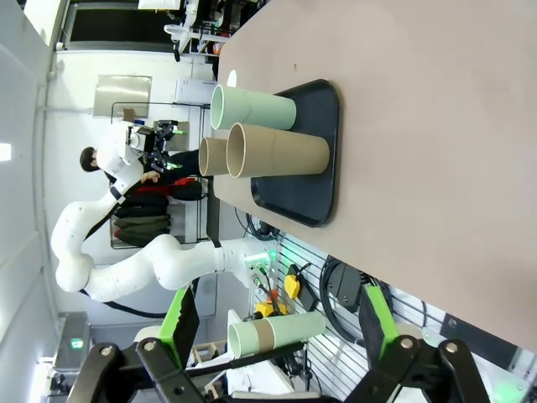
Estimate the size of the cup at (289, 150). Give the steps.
Actual span ≈ 17.2 cm
Edges: (226, 150), (329, 150)
Apparent span = 329 − 226 = 103 px
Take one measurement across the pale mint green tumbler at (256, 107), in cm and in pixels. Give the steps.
Actual span ≈ 17.1 cm
Edges: (210, 106), (295, 108)
Apparent span = √((295 − 210)² + (108 − 106)²) = 85 px
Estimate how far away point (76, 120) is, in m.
3.589
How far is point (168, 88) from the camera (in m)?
4.012
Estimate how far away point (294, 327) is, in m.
0.728
